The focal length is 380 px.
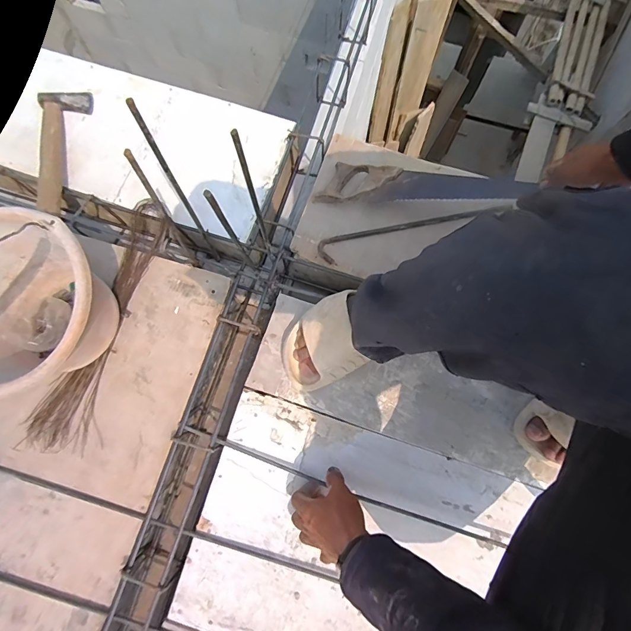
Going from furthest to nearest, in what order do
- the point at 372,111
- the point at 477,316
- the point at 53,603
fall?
the point at 372,111 > the point at 53,603 > the point at 477,316

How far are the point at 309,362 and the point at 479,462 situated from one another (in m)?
0.324

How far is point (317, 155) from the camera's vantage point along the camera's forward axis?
82.7 cm

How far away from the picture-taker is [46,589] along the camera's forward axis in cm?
54.5

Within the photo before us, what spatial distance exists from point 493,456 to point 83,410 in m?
0.674

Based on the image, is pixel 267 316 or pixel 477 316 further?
pixel 267 316

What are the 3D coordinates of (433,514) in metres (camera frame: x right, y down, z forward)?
(0.187, 0.314, 0.598)

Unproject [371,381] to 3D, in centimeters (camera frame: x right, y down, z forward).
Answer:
(9.6, 11.3, 65.0)

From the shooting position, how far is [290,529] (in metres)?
0.587

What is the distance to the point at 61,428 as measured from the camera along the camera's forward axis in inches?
23.78

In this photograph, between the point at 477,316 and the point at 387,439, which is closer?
the point at 477,316

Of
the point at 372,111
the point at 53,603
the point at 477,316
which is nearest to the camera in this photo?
the point at 477,316

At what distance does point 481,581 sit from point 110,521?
56.6cm

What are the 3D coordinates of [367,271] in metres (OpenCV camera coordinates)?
(0.098, -0.081, 0.706)

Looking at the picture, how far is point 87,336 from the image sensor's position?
1.926 ft

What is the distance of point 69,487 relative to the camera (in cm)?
58.4

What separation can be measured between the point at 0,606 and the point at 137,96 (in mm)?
914

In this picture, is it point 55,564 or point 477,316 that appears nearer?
point 477,316

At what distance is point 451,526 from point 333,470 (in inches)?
7.79

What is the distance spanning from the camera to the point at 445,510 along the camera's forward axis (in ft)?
1.971

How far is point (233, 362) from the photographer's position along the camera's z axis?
0.735 m

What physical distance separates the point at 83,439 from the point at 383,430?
0.483m

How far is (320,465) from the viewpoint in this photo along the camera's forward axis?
0.606 m
